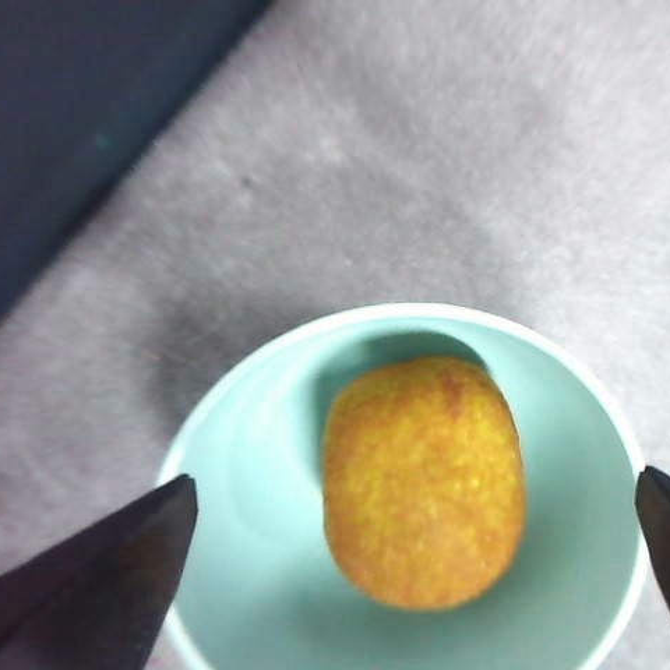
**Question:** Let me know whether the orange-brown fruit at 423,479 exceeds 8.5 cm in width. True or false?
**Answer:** false

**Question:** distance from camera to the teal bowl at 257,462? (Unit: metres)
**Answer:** 0.187 m

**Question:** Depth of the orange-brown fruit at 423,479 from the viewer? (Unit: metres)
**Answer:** 0.160 m

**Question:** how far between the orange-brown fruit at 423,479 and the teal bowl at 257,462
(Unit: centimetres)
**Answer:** 5.6 cm

